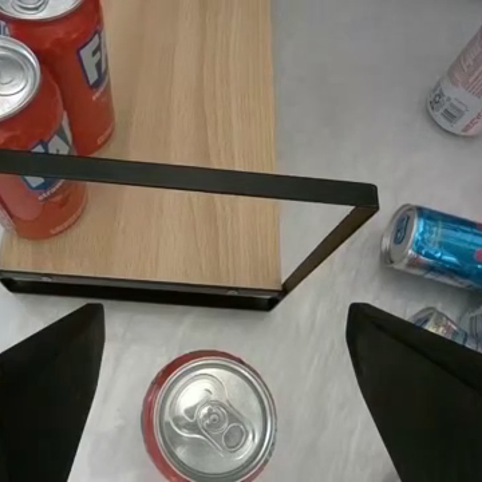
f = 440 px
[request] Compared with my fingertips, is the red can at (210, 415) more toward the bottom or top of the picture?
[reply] bottom
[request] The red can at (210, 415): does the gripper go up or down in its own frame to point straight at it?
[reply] down
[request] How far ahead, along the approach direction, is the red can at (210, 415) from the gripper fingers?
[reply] 5.6 centimetres
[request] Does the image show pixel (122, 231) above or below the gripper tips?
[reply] above
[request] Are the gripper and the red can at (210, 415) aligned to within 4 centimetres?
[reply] nope
